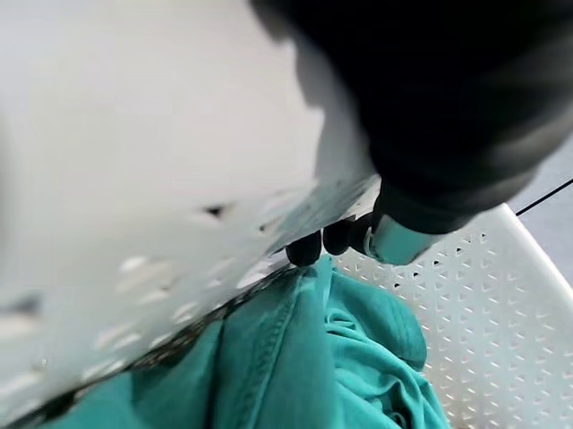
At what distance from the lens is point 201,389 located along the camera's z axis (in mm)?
91

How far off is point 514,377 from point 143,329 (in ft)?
0.723

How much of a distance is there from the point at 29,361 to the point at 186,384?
0.055 metres

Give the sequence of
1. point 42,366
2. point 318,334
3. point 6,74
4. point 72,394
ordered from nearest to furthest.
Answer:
point 6,74, point 42,366, point 72,394, point 318,334

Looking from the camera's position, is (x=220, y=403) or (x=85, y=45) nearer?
(x=85, y=45)

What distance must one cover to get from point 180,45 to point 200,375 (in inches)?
3.69

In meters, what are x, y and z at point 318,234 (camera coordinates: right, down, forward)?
(0.010, 0.002, 0.108)

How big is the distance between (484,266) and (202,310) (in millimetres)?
175

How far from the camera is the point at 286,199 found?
0.056 meters

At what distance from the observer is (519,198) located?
478 mm

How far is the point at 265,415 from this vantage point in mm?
83

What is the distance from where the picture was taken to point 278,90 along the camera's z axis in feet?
0.141

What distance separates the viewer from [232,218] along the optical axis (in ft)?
0.161

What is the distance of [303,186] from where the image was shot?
0.181 ft

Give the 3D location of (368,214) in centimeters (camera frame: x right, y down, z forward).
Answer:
(3.0, -0.6, 11.0)

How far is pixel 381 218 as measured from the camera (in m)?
0.080

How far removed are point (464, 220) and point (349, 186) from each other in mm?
27

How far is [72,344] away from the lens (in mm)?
50

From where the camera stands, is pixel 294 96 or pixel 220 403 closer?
pixel 294 96

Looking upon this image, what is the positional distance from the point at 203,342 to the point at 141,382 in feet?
0.072

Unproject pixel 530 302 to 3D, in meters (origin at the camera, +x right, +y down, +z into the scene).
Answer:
(0.143, 0.043, 0.169)

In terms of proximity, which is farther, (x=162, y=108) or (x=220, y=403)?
(x=220, y=403)

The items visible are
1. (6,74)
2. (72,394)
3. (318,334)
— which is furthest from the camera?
(318,334)
